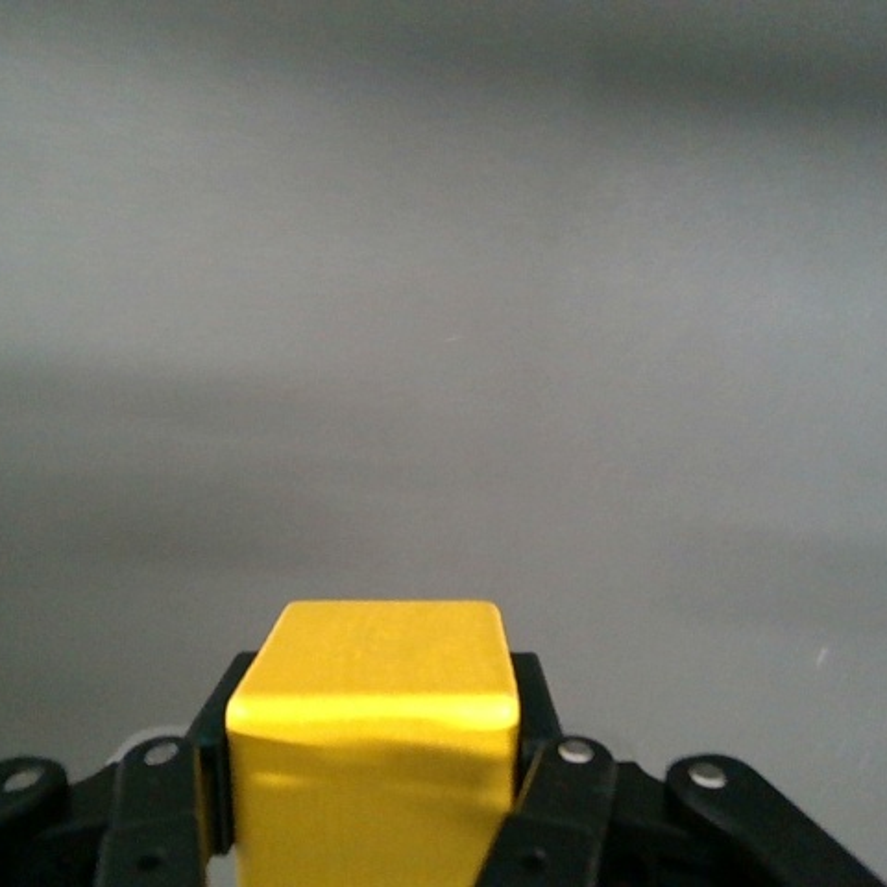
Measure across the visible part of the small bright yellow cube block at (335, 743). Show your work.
Physical span ≈ 4.8 cm
Endpoints: (230, 743), (516, 743)
Span in pixels = 516 - 230 = 286 px
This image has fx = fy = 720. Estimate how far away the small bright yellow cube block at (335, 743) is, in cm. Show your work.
Depth = focal length * physical span / span in pixels = 720 * 4.8 / 286 = 12.1 cm
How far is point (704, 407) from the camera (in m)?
0.412
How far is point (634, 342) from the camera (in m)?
0.405
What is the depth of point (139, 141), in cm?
39.1
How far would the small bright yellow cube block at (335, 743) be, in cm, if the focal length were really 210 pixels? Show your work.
Depth = focal length * physical span / span in pixels = 210 * 4.8 / 286 = 3.5 cm
